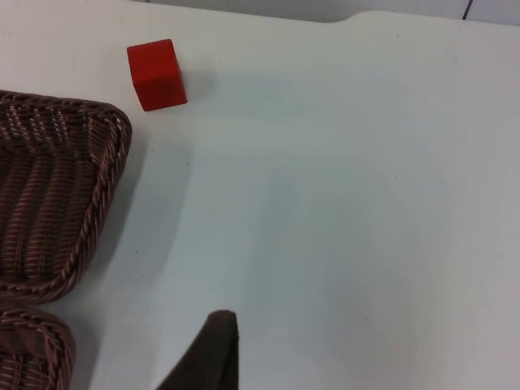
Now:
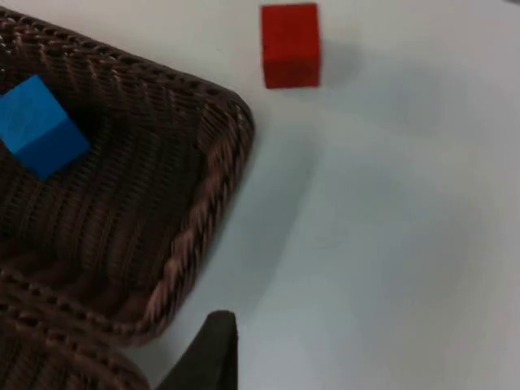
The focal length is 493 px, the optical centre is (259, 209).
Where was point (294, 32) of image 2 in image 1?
[153, 61]
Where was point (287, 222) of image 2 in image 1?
[176, 203]
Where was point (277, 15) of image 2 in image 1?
[140, 50]
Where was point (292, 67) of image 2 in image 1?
[157, 87]
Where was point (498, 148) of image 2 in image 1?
[327, 119]
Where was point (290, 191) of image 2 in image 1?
[175, 181]
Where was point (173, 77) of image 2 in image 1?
[59, 102]
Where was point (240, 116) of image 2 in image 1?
[118, 119]
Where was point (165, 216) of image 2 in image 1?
[71, 216]
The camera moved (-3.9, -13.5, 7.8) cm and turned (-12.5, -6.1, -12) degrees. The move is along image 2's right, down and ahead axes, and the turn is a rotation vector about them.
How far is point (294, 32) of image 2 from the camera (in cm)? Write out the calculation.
In image 1: (153, 61)
Lens distortion: small
Without the rotation = (153, 61) rotated by (12.5, 6.1, 12) degrees = (246, -78)
Parallax in y = -78 − 32 = -110 px
Pixels from centre = -78 − 209 = -287 px
Depth = (focal length × move down − pixels from centre × move ahead) / parallax = (493 × (-13.5) − (-287) × 7.8) / (-110) = (-6655.5 − (-2238.6)) / (-110) = -4416.9 / (-110) = 40.2 cm
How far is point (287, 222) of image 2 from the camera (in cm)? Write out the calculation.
In image 1: (176, 203)
Lens distortion: small
Without the rotation = (176, 203) rotated by (12.5, 6.1, 12) degrees = (242, 83)
Parallax in y = 83 − 222 = -139 px
Pixels from centre = 83 − 209 = -126 px
Depth = (focal length × move down − pixels from centre × move ahead) / parallax = (493 × (-13.5) − (-126) × 7.8) / (-139) = (-6655.5 − (-982.8)) / (-139) = -5672.7 / (-139) = 40.8 cm
